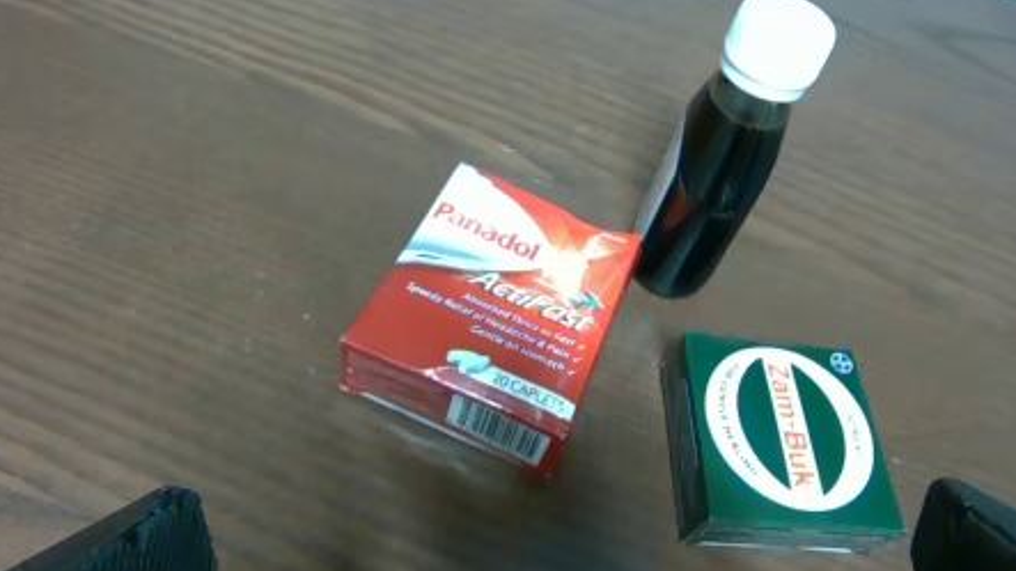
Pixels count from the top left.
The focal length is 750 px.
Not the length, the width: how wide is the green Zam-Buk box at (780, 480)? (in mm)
66 mm.
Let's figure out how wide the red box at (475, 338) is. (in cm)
6.9 cm.
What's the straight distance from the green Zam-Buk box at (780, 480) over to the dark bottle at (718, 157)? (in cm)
10.2 cm.
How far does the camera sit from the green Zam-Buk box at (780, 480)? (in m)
0.220 m.
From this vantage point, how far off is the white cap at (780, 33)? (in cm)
21.9 cm.
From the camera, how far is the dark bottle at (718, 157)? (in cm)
24.1 cm.
